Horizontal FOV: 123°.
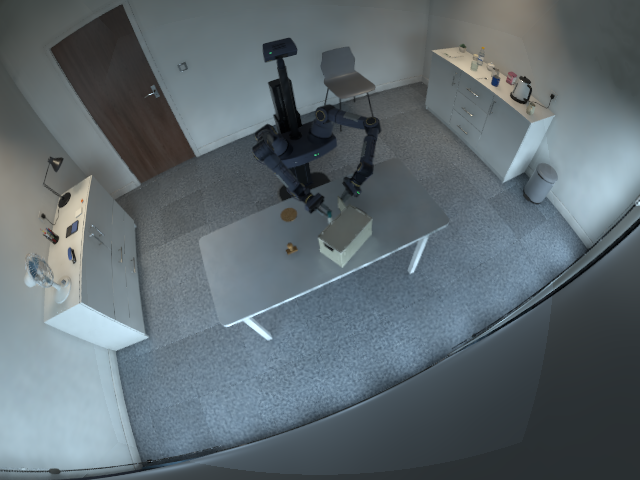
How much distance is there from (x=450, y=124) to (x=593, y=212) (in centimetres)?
183.7

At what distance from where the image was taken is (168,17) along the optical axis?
6.198 ft

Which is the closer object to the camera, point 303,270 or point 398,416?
point 398,416

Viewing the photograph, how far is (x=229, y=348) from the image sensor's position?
2.109 m

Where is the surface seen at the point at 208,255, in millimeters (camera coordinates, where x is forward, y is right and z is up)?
(1664, -652, -91)

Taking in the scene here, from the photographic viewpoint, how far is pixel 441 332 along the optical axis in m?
2.011

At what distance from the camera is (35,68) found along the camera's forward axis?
149.8 centimetres

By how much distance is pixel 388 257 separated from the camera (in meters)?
2.370

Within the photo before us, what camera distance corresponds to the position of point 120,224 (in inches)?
95.54

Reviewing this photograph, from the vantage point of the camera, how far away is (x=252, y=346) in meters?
2.105

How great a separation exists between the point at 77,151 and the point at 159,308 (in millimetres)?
1983

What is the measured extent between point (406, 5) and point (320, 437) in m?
3.902

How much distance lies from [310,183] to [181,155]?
175.7 cm

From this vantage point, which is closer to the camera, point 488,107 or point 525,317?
point 525,317

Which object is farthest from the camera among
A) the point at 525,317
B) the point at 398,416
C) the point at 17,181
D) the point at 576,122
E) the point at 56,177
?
the point at 56,177

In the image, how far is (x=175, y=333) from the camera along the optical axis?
219.9 cm

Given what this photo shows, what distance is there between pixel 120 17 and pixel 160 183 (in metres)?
1.938

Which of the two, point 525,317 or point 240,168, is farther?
point 240,168

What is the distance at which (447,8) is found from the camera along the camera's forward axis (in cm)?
248.2

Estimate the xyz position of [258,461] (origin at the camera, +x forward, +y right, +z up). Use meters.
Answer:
(0.259, -0.067, -0.241)

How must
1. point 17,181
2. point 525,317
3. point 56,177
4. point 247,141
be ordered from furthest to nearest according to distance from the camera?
point 247,141, point 56,177, point 17,181, point 525,317

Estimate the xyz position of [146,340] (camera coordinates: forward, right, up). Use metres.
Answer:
(2.179, -1.496, -0.867)

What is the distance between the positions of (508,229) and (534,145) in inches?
35.83
